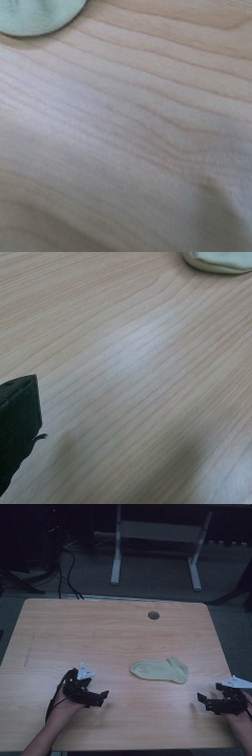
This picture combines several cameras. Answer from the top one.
Q1. For the log: distance between the surface at x=14, y=184 and the surface at x=103, y=209, in centimeters? Leave out the unit.
A1. 3.3

Q2. The surface at x=36, y=114 to the surface at x=31, y=41, how far, in centimeters? Leave out the unit.
A2. 3.9

Q3. How far does the surface at x=156, y=142 sit from the surface at x=22, y=106, in centimeters? Leave out the unit.
A3. 5.5

Q4. What's farther from the viewpoint: the surface at x=156, y=142 or the surface at x=31, y=41?
A4. surface at x=31, y=41

Q5. Range to the surface at x=128, y=170, in centimeters? Leave out the unit.
A5. 12.3

Q6. Can you tell how far the surface at x=22, y=106 is from the camera, in centimeters? Leave out the unit.
A6. 13.3

Q7. How far is the surface at x=14, y=184 from me, looking through this camera, in centimeters? Leave out the unit.
A7. 11.8

Q8. Depth estimate for the surface at x=36, y=114, please. Use centimeters. Leave out the unit.
A8. 13.1

